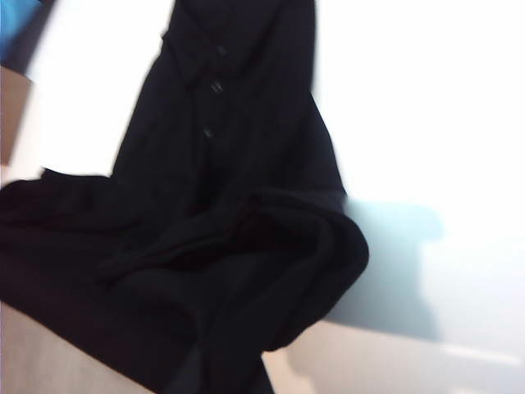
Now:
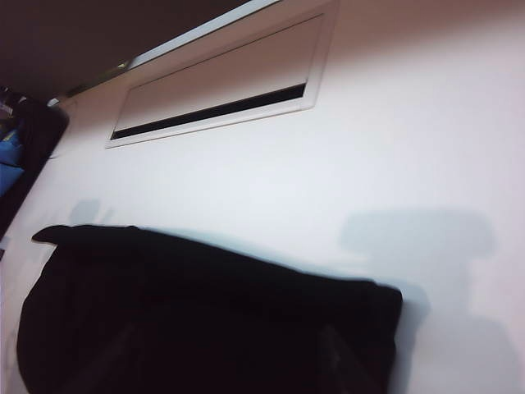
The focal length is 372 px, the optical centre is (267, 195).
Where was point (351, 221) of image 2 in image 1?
out of view
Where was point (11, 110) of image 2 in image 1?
out of view
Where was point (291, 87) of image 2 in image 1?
out of view
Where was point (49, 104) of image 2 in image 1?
out of view
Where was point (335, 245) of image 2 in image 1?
out of view
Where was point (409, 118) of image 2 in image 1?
out of view
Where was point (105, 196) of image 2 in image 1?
out of view
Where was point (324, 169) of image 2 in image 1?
out of view
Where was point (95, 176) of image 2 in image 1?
out of view
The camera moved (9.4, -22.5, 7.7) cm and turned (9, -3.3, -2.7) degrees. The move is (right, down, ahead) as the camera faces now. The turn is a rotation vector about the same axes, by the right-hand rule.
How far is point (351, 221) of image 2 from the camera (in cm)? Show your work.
Same point in image 1: out of view, so can't triangulate
Depth by eye ≈ 26.1 cm
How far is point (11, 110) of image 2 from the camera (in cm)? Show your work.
Same point in image 1: out of view, so can't triangulate
Depth by eye ≈ 83.8 cm
